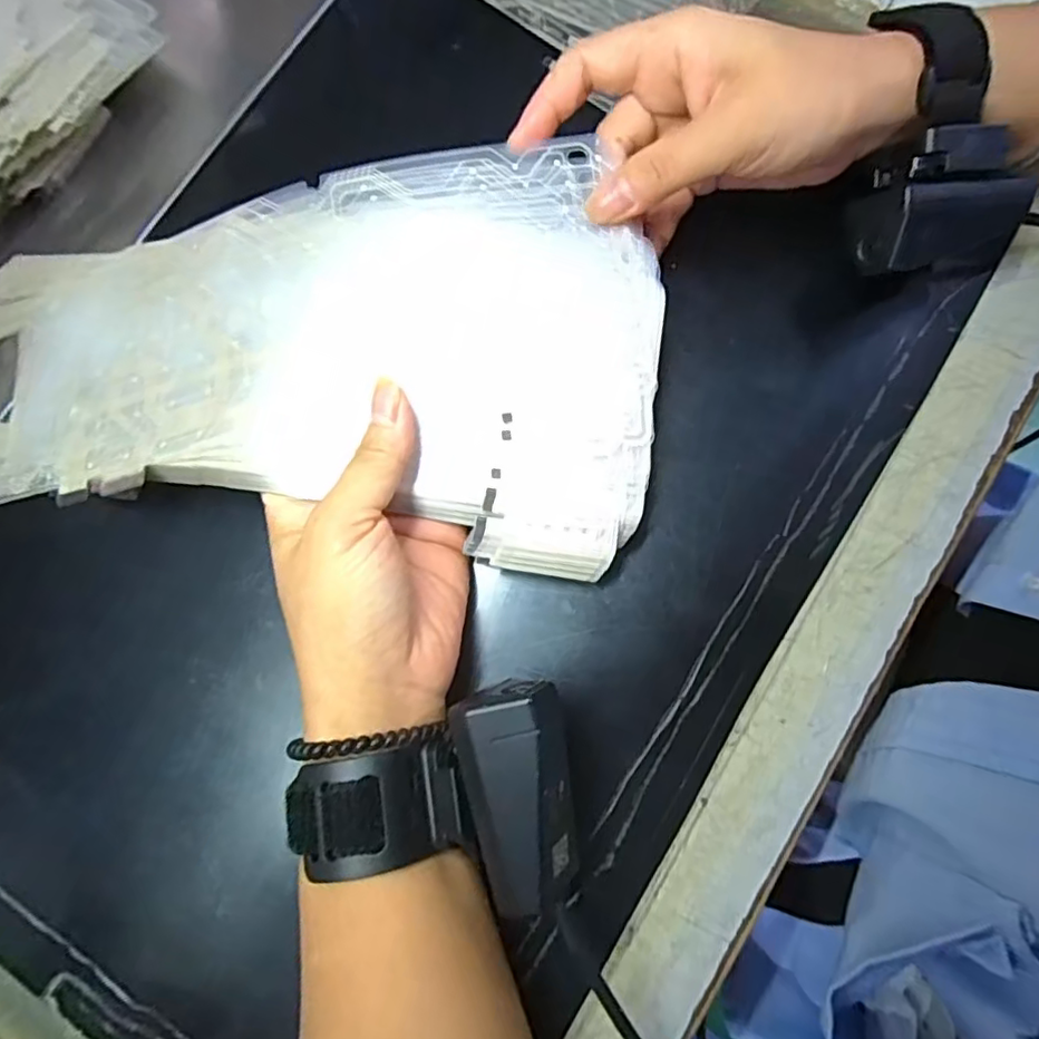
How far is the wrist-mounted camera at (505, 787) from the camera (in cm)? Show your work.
Opposite edges: (497, 685), (547, 914)
True size ≈ 7.8 cm
Size in the image = √((547 - 497)² + (914 - 685)²) = 234 px
Focal length ≈ 640 px
Distance = focal length · true size / size in the image = 640 · 7.8 / 234 = 21.3 cm
